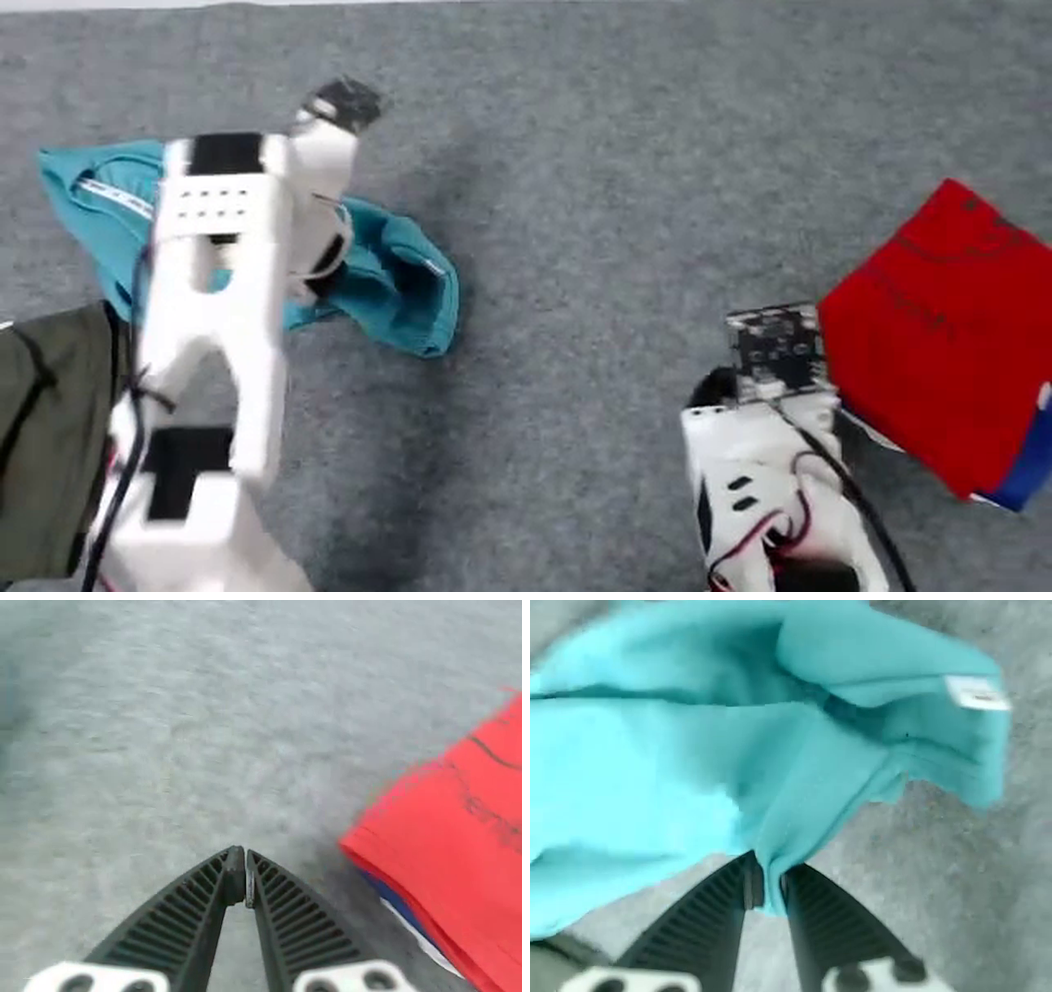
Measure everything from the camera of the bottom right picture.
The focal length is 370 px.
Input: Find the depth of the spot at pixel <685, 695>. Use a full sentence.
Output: The spot at pixel <685, 695> has a depth from the camera of 154 millimetres.
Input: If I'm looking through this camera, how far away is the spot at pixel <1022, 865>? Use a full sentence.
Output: The picture puts the spot at pixel <1022, 865> at a depth of 187 millimetres.
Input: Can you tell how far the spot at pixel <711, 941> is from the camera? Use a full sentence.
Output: From the lens, the spot at pixel <711, 941> is about 89 millimetres away.
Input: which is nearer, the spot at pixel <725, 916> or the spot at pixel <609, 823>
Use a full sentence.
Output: Comparing how far the spot at pixel <725, 916> and the spot at pixel <609, 823> are from the camera, the nearer is the spot at pixel <725, 916>.
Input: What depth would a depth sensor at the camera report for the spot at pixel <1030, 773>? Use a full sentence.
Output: The depth at the spot at pixel <1030, 773> is 171 millimetres.
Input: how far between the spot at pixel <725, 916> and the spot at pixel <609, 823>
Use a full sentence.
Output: The straight-line distance between the spot at pixel <725, 916> and the spot at pixel <609, 823> is 97 millimetres.
